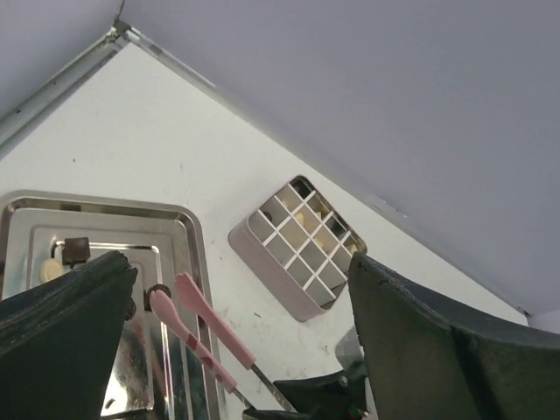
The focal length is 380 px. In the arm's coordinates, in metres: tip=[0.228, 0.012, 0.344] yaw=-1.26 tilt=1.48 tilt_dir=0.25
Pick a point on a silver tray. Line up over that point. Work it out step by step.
Silver tray: at (162, 388)
Where the gripper would land: (83, 380)
Gap right in the picture ≈ 0.088 m
Gap up in the picture ≈ 0.000 m
Picture right, in the arm's axes = (cos(yaw), sin(yaw)) = (cos(-1.26), sin(-1.26)) = (0.306, -0.952)
Picture up, in the arm's axes = (-sin(yaw), cos(yaw)) = (0.952, 0.306)
Move = gap right * picture right + gap up * picture up = 0.088 * (0.306, -0.952) + 0.000 * (0.952, 0.306) = (0.027, -0.084) m
Target = tip + move = (0.228, 0.012) + (0.027, -0.084) = (0.255, -0.072) m
Distance to move = sqrt(0.027^2 + (-0.084)^2) = 0.088 m
Lined up before the move (within 0.02 m)? 0.088 >= 0.02, so no
